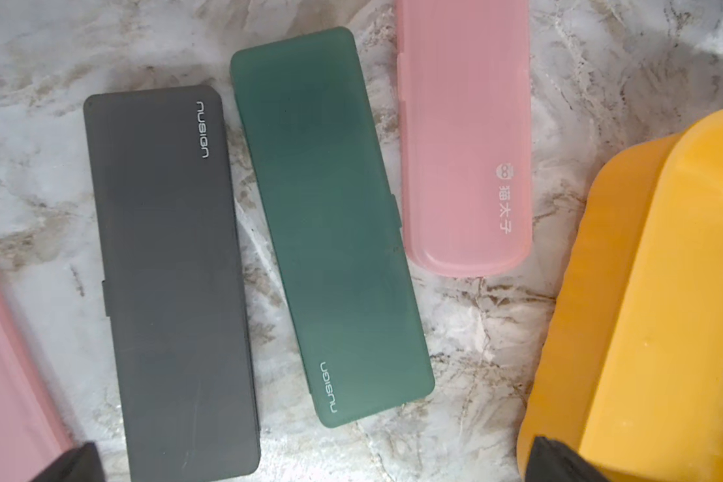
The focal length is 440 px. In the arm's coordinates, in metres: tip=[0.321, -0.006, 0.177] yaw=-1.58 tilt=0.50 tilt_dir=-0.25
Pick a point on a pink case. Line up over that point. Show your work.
Pink case: at (462, 67)
Going straight down, the gripper lands at: (278, 314)
Gap right in the image ≈ 0.104 m
Gap up in the image ≈ 0.134 m
Image right, in the arm's axes = (cos(yaw), sin(yaw)) = (cos(-1.58), sin(-1.58)) = (-0.009, -1.000)
Image up, in the arm's axes = (-sin(yaw), cos(yaw)) = (1.000, -0.009)
Move = gap right × image right + gap up × image up = 0.104 × (-0.009, -1.000) + 0.134 × (1.000, -0.009) = (0.133, -0.105) m
Goal = tip + move = (0.321, -0.006) + (0.133, -0.105) = (0.454, -0.111) m
Length of the move = √(0.133² + (-0.105)²) = 0.169 m
Lined up before the move (within 0.02 m)? 0.169 ≥ 0.02, so no
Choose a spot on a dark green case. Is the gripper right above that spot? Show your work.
Dark green case: at (326, 223)
Going straight down, the gripper lands at: (278, 314)
Gap right in the image ≈ 0.025 m
Gap up in the image ≈ 0.050 m
Image right, in the arm's axes = (cos(yaw), sin(yaw)) = (cos(-1.58), sin(-1.58)) = (-0.009, -1.000)
Image up, in the arm's axes = (-sin(yaw), cos(yaw)) = (1.000, -0.009)
Move = gap right × image right + gap up × image up = 0.025 × (-0.009, -1.000) + 0.050 × (1.000, -0.009) = (0.050, -0.025) m
Goal = tip + move = (0.321, -0.006) + (0.050, -0.025) = (0.371, -0.031) m
Length of the move = √(0.050² + (-0.025)²) = 0.056 m
Lined up (within 0.02 m)? 0.056 ≥ 0.02, so no
